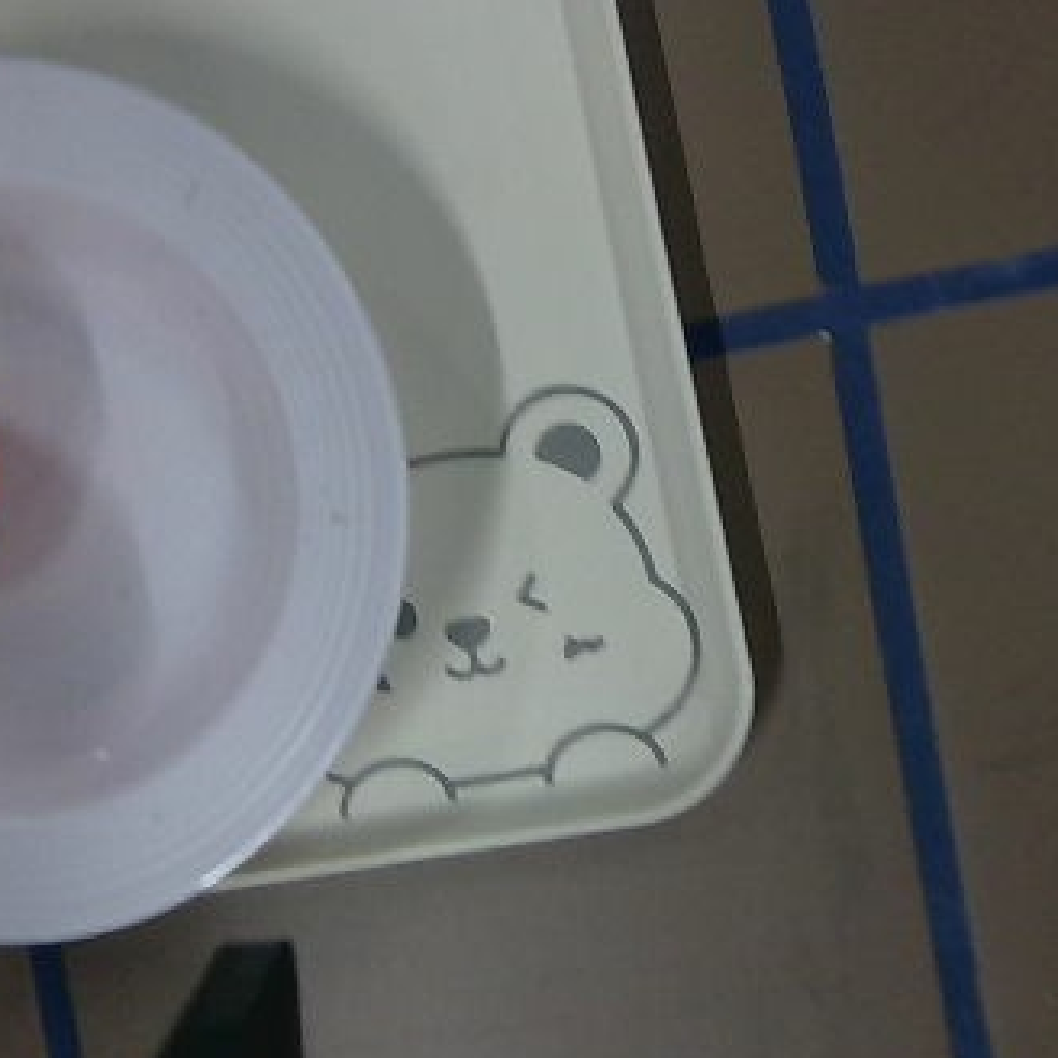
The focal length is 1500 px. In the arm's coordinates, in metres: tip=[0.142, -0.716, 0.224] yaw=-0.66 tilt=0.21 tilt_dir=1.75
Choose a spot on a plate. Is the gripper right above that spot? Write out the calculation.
Plate: at (146, 675)
Spot straight below the gripper: (825, 679)
Offset right in the image ≈ -0.182 m
Offset up in the image ≈ 0.001 m
Image right, in the arm's axes = (cos(yaw), sin(yaw)) = (cos(-0.66), sin(-0.66)) = (0.790, -0.613)
Image up, in the arm's axes = (-sin(yaw), cos(yaw)) = (0.613, 0.790)
Move = offset right · image right + offset up · image up = -0.182 · (0.790, -0.613) + 0.001 · (0.613, 0.790) = (-0.143, 0.112) m
New position = tip + move = (0.142, -0.716) + (-0.143, 0.112) = (-0.001, -0.604) m
Length of the move = √((-0.143)² + 0.112²) = 0.182 m
Lined up (within 0.02 m)? 0.182 ≥ 0.02, so no
